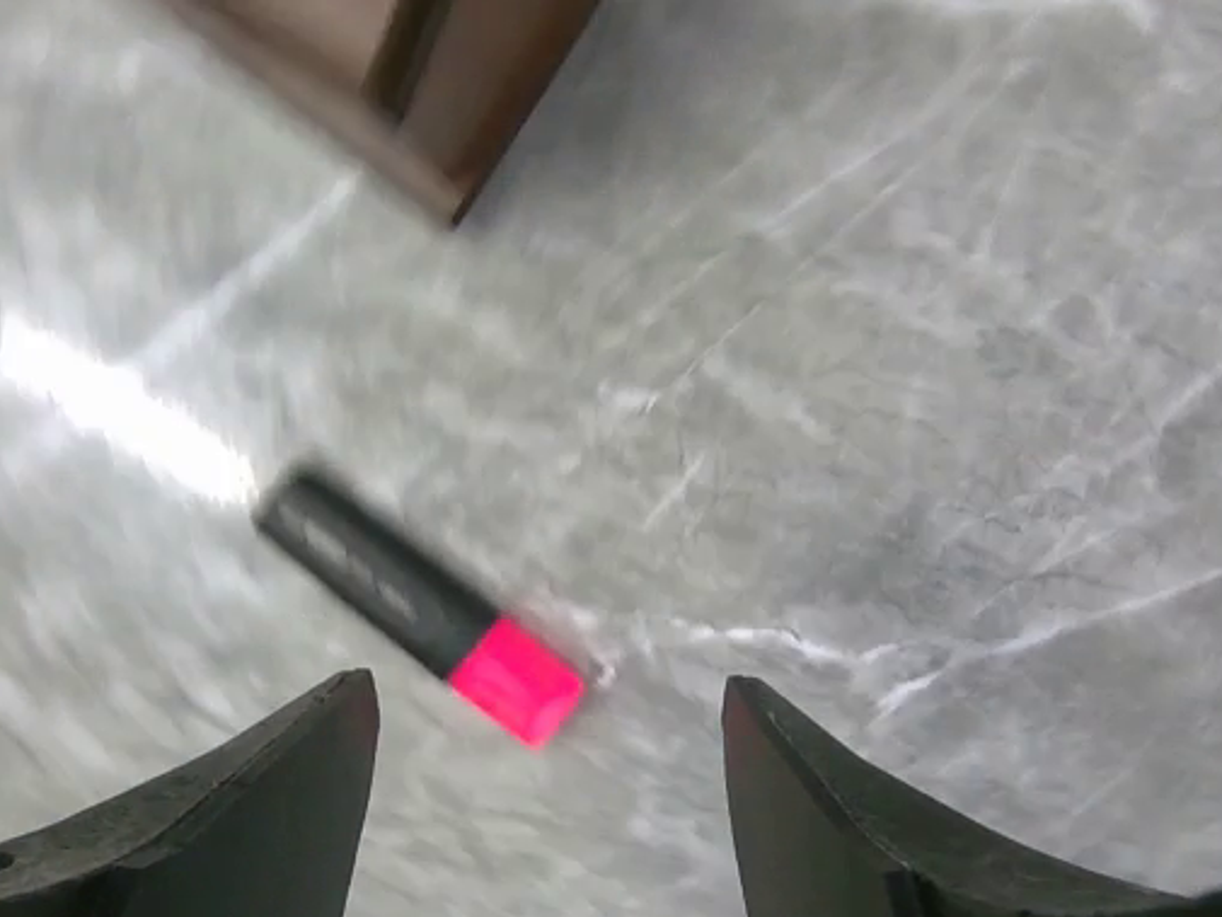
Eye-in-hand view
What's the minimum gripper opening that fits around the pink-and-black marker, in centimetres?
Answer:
2.4 centimetres
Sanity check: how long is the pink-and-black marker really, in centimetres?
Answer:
10.6 centimetres
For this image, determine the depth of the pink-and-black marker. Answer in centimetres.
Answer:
27.2 centimetres
